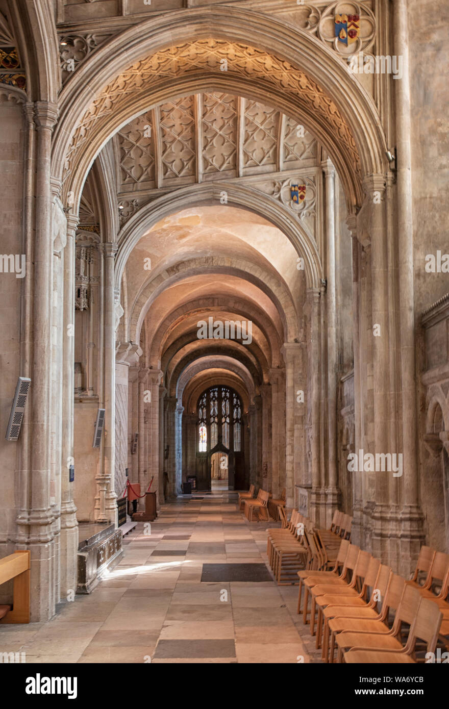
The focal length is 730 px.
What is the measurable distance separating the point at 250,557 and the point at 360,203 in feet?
22.8

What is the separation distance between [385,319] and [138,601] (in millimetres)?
4811

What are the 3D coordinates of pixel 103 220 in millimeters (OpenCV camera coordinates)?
(-2335, -2592, 14055)

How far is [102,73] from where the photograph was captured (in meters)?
9.45

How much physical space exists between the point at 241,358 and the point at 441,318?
27130mm

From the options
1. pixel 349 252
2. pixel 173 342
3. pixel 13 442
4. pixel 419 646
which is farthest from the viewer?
pixel 173 342

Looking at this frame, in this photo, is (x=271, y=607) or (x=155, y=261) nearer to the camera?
(x=271, y=607)

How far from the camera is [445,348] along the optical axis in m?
7.59

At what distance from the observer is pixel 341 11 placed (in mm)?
9383

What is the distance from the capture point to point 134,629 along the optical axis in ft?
25.7

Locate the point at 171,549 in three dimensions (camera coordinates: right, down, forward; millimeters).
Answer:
(-1093, 4000, 14883)

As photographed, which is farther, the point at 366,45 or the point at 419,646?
the point at 366,45

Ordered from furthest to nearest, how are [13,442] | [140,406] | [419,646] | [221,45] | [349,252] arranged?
[140,406], [349,252], [221,45], [13,442], [419,646]

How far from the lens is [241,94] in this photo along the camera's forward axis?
11.4m

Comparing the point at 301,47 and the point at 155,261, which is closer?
the point at 301,47

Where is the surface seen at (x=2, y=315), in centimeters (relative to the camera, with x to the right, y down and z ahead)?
(-257, -45, 841)

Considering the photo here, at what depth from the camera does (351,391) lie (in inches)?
513

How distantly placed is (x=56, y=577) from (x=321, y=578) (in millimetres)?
3151

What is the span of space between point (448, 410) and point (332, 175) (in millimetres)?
8937

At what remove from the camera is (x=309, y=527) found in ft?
37.1

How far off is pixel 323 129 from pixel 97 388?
636cm

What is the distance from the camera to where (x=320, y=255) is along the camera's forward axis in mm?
15367
